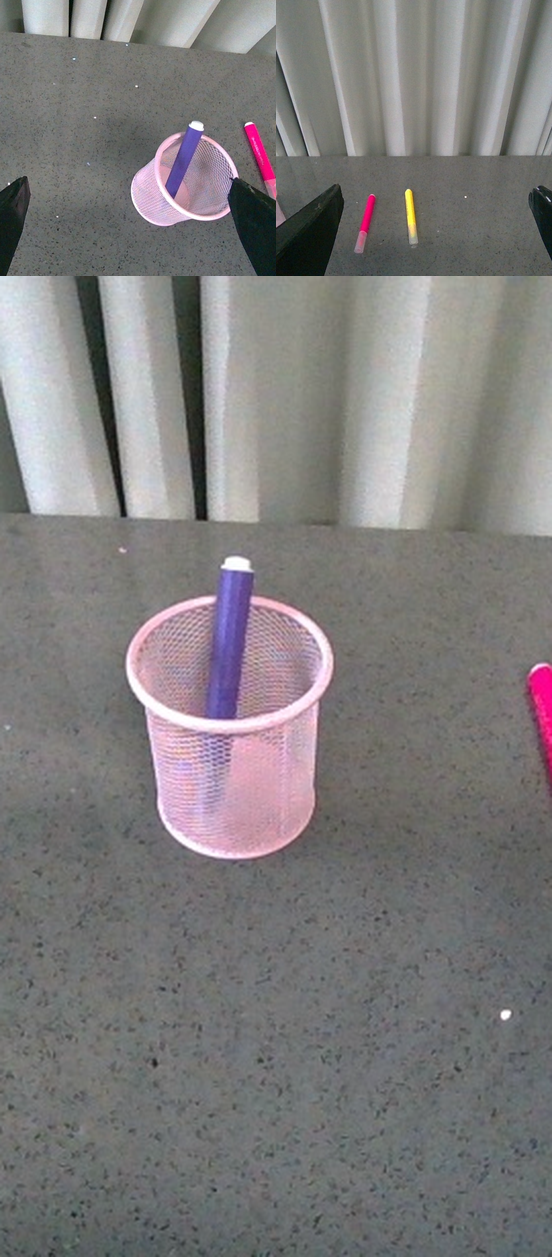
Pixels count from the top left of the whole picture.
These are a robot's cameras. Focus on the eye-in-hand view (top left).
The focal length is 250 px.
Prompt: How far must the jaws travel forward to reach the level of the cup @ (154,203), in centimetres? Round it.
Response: roughly 10 cm

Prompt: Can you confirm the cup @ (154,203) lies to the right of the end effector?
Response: yes

